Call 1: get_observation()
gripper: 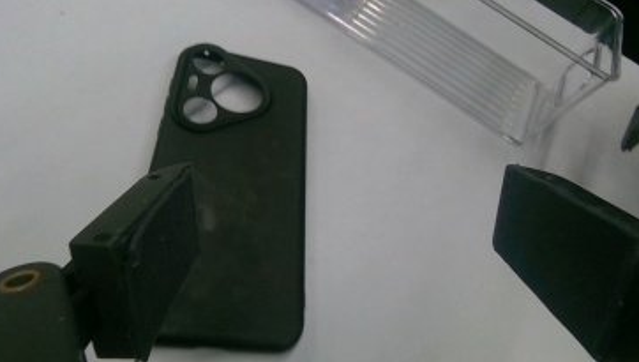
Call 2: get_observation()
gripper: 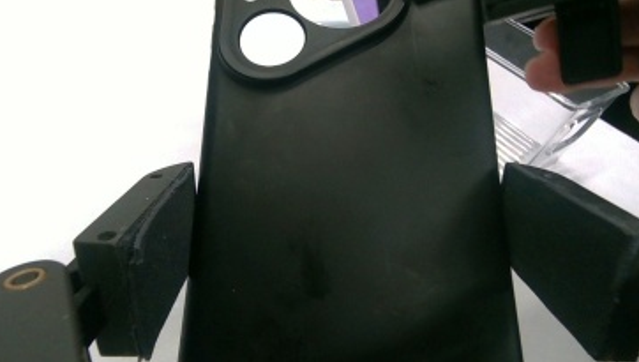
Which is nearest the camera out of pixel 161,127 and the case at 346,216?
The case at 346,216
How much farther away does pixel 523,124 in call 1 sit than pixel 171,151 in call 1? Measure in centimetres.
About 11 centimeters
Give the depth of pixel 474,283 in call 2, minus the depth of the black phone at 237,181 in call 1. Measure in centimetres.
-10 centimeters
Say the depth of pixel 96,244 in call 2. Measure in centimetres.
About 6 centimeters
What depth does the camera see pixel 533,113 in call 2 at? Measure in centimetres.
About 26 centimeters
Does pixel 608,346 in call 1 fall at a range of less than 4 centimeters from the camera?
No
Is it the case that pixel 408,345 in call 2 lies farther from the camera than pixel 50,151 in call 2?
No
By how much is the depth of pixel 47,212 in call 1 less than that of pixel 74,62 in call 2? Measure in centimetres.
9 centimeters
